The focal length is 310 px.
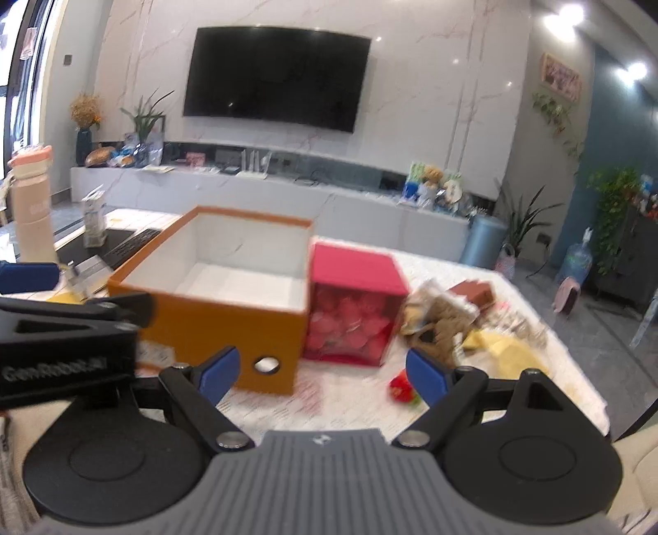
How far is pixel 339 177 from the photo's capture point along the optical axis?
1943mm

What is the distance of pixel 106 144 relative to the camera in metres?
1.792

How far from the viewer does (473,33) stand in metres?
1.388

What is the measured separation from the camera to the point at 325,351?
0.362m

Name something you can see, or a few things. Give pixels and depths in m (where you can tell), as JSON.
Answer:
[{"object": "open orange box", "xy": [222, 317], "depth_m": 0.259}, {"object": "lace cloth", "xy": [329, 395]}, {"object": "small red-orange ball", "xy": [401, 389], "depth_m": 0.314}, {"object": "yellow cloth", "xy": [506, 350], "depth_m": 0.332}, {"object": "brown plush toy", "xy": [440, 329], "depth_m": 0.385}, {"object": "brown block", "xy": [477, 292], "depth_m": 0.458}]

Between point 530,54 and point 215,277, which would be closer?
point 215,277

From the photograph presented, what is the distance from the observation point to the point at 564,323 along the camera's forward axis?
54.66 inches

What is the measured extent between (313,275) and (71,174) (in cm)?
250.8

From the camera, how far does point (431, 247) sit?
184.7 cm

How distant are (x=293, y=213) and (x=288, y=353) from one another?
1.593 meters

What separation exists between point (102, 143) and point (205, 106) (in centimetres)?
100.5

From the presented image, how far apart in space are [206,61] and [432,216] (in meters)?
1.732

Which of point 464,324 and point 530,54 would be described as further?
point 530,54

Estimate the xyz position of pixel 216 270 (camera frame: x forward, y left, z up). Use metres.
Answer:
(0.511, 0.188, 0.009)

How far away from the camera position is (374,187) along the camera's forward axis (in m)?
1.963

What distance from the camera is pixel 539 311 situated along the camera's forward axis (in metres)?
1.476

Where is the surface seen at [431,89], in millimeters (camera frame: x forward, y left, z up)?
(1618, -676, 1185)

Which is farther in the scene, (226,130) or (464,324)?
(226,130)
